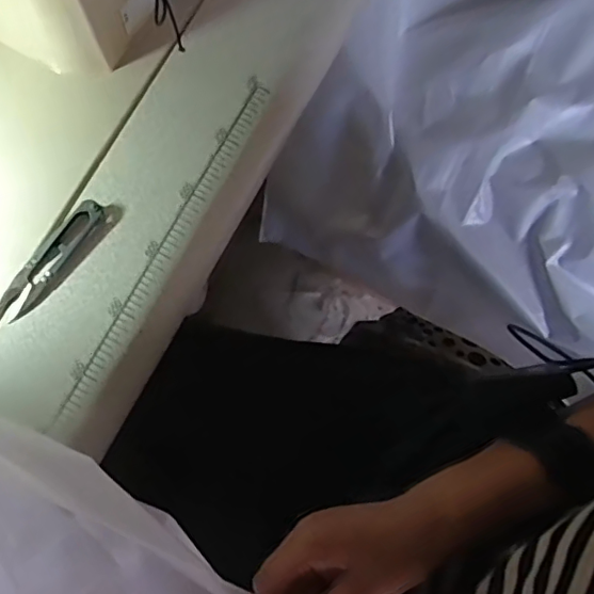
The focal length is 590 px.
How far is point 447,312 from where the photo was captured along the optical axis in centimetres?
85.0

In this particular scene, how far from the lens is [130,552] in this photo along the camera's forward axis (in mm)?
387

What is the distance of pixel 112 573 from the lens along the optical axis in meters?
0.38

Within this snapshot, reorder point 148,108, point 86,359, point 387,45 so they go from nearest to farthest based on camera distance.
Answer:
point 86,359, point 148,108, point 387,45

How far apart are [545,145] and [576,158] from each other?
38 mm

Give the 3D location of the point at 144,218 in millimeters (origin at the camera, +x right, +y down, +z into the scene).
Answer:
(-114, -58, 433)

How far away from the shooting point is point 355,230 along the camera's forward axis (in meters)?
0.78

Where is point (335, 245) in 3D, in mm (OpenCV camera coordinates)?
(51, -70, 840)

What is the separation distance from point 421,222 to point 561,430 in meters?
0.33

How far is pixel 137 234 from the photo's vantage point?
0.43 meters

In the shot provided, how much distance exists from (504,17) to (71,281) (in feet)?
1.90

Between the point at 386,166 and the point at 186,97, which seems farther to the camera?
the point at 386,166

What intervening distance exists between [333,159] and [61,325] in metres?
0.43

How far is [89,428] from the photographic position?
40.0 centimetres

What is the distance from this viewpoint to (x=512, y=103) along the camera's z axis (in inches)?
27.44

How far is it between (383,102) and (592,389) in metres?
0.44

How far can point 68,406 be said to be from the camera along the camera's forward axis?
0.39 m

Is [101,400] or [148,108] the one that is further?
[148,108]

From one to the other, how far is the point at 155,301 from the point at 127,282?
2.4 cm

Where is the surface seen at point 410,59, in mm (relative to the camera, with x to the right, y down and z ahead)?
(122, -263, 686)

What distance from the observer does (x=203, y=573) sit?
1.201 ft

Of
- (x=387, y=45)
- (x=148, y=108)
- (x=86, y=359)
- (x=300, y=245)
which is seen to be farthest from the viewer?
(x=300, y=245)

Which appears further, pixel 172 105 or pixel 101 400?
pixel 172 105
